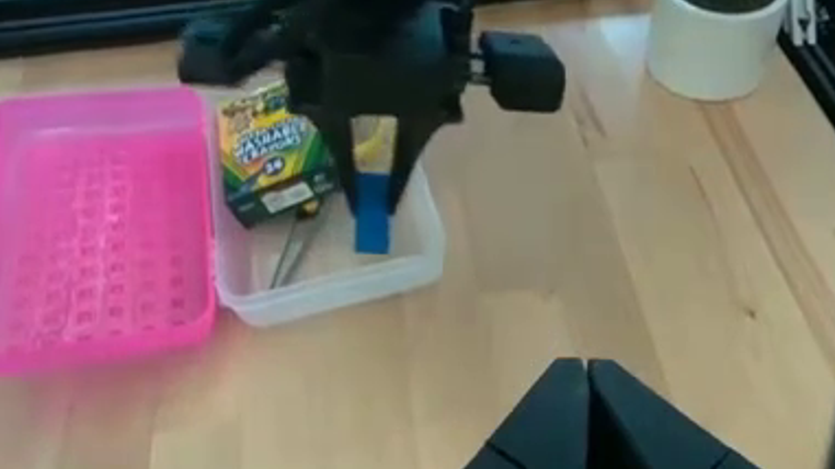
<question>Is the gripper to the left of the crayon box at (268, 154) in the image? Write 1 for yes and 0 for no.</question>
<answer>0</answer>
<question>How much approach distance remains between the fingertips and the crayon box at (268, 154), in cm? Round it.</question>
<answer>36 centimeters</answer>
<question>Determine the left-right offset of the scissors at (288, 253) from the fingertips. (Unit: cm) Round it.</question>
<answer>16 centimeters left</answer>
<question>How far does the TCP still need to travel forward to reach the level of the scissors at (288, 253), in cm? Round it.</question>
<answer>33 centimeters</answer>
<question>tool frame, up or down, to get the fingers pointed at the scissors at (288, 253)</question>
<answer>down</answer>
